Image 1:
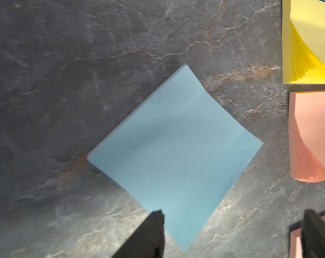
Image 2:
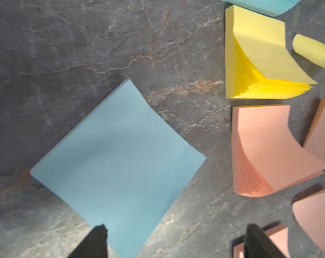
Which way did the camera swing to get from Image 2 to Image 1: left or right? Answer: Left.
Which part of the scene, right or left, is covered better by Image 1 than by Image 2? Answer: Left.
